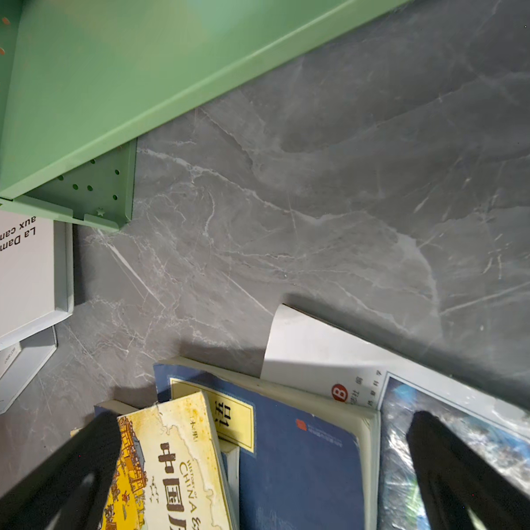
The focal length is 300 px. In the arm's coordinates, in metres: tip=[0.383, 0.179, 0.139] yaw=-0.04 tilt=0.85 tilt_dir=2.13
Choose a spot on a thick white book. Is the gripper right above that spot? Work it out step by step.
Thick white book: pixel (12, 288)
Where the gripper would land: (355, 374)
Gap right in the image ≈ -0.393 m
Gap up in the image ≈ 0.069 m
Image right, in the arm's axes = (cos(yaw), sin(yaw)) = (cos(-0.04), sin(-0.04)) = (0.999, -0.040)
Image up, in the arm's axes = (-sin(yaw), cos(yaw)) = (0.040, 0.999)
Move = gap right × image right + gap up × image up = -0.393 × (0.999, -0.040) + 0.069 × (0.040, 0.999) = (-0.390, 0.085) m
Goal = tip + move = (0.383, 0.179) + (-0.390, 0.085) = (-0.007, 0.264) m
Length of the move = √((-0.390)² + 0.085²) = 0.399 m
Lined up (within 0.02 m)? 0.399 ≥ 0.02, so no
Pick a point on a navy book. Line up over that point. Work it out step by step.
Navy book: pixel (300, 455)
Where the gripper would land: (355, 374)
Gap right in the image ≈ -0.030 m
Gap up in the image ≈ -0.042 m
Image right, in the arm's axes = (cos(yaw), sin(yaw)) = (cos(-0.04), sin(-0.04)) = (0.999, -0.040)
Image up, in the arm's axes = (-sin(yaw), cos(yaw)) = (0.040, 0.999)
Move = gap right × image right + gap up × image up = -0.030 × (0.999, -0.040) + (-0.042) × (0.040, 0.999) = (-0.032, -0.041) m
Goal = tip + move = (0.383, 0.179) + (-0.032, -0.041) = (0.351, 0.138) m
Length of the move = √((-0.032)² + (-0.041)²) = 0.052 m
Lined up before the move (within 0.02 m)? 0.052 ≥ 0.02, so no
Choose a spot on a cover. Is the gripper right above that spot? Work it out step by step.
Cover: pixel (168, 488)
Where the gripper would land: (355, 374)
Gap right in the image ≈ -0.145 m
Gap up in the image ≈ -0.087 m
Image right, in the arm's axes = (cos(yaw), sin(yaw)) = (cos(-0.04), sin(-0.04)) = (0.999, -0.040)
Image up, in the arm's axes = (-sin(yaw), cos(yaw)) = (0.040, 0.999)
Move = gap right × image right + gap up × image up = -0.145 × (0.999, -0.040) + (-0.087) × (0.040, 0.999) = (-0.148, -0.081) m
Goal = tip + move = (0.383, 0.179) + (-0.148, -0.081) = (0.235, 0.098) m
Length of the move = √((-0.148)² + (-0.081)²) = 0.169 m
Lined up (within 0.02 m)? 0.169 ≥ 0.02, so no
